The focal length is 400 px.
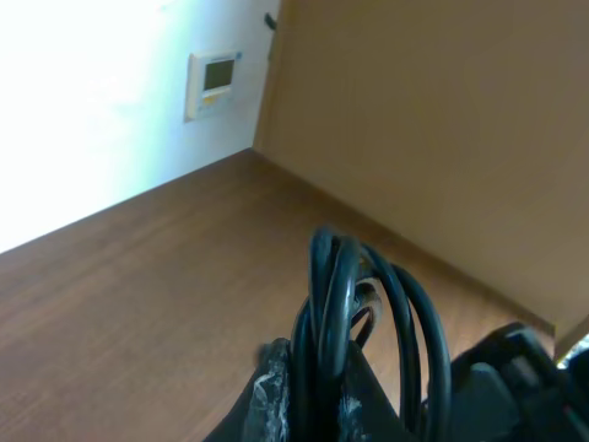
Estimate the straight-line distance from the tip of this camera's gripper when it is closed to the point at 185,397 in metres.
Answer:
0.472

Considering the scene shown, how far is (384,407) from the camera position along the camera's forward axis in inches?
2.48

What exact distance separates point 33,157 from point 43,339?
0.811 ft

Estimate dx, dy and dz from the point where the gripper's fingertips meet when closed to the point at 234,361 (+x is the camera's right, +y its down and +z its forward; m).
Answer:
(-0.087, 0.161, 0.463)

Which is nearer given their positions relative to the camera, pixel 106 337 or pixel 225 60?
pixel 106 337

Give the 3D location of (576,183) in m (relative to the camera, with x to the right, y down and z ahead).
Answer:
(0.503, -0.067, 0.672)

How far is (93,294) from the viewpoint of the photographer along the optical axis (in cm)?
59.3

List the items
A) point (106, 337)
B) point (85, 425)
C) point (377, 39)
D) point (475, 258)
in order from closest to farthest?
point (85, 425)
point (106, 337)
point (377, 39)
point (475, 258)

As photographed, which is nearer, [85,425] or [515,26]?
[85,425]

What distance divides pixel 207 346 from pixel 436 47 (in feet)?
2.097

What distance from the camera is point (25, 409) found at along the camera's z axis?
1.506ft

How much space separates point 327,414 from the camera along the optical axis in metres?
0.079

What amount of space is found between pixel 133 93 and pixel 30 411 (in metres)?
0.460

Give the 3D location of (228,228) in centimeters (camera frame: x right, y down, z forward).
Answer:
(-12.3, 1.5, 76.9)

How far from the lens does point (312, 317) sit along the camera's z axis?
0.286 feet

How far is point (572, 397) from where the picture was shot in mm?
131

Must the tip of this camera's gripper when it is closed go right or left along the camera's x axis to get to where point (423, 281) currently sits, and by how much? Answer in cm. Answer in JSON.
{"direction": "right", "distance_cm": 25.4}

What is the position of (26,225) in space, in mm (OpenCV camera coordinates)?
(-398, 6, 620)

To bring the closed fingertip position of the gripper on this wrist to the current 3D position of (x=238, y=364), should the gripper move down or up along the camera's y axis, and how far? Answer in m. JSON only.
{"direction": "down", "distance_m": 0.164}

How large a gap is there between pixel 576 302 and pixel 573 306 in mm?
10

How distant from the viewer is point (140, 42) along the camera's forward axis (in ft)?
2.028

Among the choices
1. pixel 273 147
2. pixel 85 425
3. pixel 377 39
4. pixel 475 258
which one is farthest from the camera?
pixel 273 147

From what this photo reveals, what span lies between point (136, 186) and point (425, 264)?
59.5cm

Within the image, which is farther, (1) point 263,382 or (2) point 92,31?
(2) point 92,31

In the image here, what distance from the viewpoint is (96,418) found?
467 millimetres

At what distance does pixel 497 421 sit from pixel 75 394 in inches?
19.51

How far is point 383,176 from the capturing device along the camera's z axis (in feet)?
2.842
